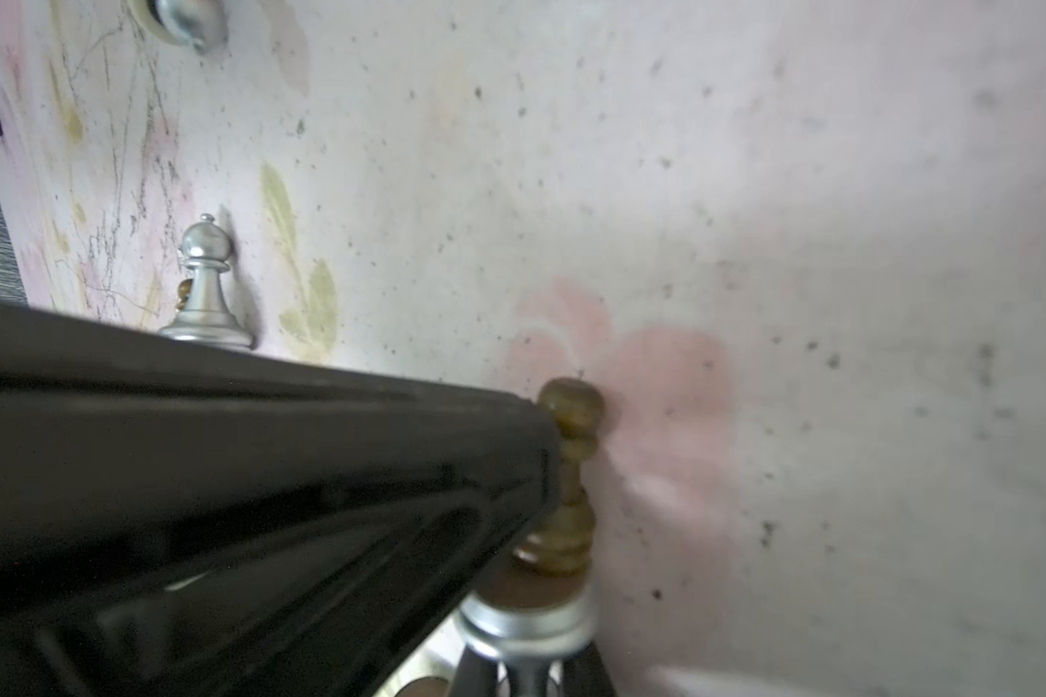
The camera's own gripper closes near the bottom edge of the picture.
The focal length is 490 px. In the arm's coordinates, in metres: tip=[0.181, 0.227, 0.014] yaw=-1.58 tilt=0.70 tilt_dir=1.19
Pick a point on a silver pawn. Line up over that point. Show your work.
Silver pawn: at (203, 324)
Where the gripper would land: (548, 633)
Offset right in the picture ≈ -0.118 m
Offset up in the picture ≈ 0.052 m
Picture right, in the arm's axes = (cos(yaw), sin(yaw)) = (cos(-1.58), sin(-1.58)) = (-0.009, -1.000)
Picture up, in the arm's axes = (-sin(yaw), cos(yaw)) = (1.000, -0.009)
Move = offset right * picture right + offset up * picture up = -0.118 * (-0.009, -1.000) + 0.052 * (1.000, -0.009) = (0.053, 0.118) m
Goal = tip + move = (0.181, 0.227) + (0.053, 0.118) = (0.234, 0.345) m
Length of the move = sqrt(0.053^2 + 0.118^2) = 0.129 m
Lined up to begin with (within 0.02 m)? 0.129 >= 0.02, so no
